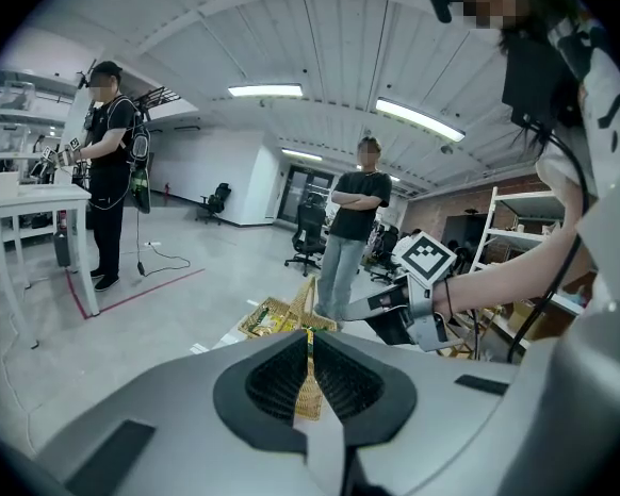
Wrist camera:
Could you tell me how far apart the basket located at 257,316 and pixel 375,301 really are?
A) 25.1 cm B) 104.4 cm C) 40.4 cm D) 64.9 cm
A
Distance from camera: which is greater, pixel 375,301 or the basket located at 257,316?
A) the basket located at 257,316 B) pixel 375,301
A
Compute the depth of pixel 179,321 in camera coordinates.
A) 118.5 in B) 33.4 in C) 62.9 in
B
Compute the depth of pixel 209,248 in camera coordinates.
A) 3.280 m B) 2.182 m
B
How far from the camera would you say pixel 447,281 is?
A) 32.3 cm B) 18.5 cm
B
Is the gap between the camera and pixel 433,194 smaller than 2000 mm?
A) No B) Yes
A
